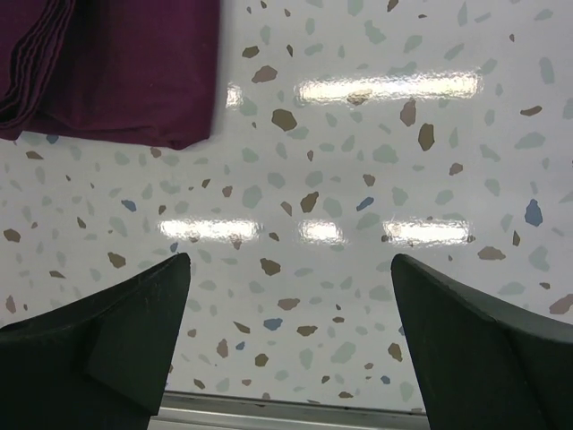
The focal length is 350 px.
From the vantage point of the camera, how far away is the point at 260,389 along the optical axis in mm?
350

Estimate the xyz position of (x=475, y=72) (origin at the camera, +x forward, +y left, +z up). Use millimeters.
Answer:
(255, -133, 109)

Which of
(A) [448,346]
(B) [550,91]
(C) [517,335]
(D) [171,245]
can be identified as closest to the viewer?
(C) [517,335]

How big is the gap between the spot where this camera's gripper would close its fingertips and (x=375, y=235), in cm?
16.2

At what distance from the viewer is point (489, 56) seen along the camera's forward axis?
0.252 meters

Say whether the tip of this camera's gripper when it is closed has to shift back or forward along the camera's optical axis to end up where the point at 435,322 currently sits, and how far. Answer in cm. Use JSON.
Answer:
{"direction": "back", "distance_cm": 4.5}

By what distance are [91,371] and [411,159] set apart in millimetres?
255

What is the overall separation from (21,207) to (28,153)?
0.054 metres

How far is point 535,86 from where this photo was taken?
0.825 ft

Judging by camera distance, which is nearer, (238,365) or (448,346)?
(448,346)

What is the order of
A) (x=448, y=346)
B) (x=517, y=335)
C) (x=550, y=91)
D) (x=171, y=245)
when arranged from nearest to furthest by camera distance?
(x=517, y=335)
(x=448, y=346)
(x=550, y=91)
(x=171, y=245)

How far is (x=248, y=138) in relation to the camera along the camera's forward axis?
292 mm

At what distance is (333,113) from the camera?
0.910 feet

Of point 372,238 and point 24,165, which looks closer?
point 372,238

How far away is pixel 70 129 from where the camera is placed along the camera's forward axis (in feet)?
0.970

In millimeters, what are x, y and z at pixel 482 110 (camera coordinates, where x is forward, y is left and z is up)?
(260, -141, 82)

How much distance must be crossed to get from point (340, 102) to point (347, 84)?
14 millimetres

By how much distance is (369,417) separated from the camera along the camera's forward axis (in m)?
0.338

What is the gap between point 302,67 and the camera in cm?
27.3

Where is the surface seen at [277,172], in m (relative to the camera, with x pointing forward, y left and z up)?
(0.295, 0.013, 0.040)

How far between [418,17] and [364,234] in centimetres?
16.7

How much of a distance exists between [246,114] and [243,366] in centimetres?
23.9

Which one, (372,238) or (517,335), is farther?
(372,238)

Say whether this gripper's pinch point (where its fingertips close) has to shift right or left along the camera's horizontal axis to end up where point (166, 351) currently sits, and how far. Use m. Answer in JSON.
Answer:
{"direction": "left", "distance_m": 0.043}

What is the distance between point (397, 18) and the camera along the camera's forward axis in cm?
25.4

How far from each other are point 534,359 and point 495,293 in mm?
264

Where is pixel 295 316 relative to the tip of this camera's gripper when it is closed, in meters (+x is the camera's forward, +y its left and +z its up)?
(0.176, -0.003, -0.071)
